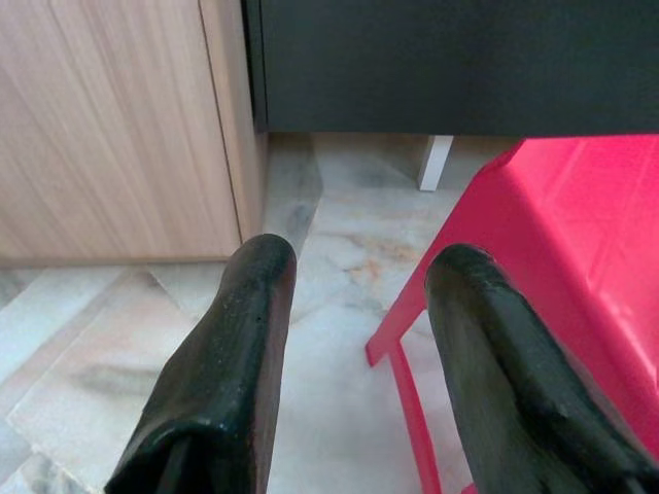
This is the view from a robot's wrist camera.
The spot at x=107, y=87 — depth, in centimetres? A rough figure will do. 45 cm.
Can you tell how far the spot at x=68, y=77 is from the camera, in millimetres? 434 mm.
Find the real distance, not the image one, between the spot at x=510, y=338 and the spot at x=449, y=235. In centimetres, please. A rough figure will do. 35 cm.
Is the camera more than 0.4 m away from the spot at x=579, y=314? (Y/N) N.
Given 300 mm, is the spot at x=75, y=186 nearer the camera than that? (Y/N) N.
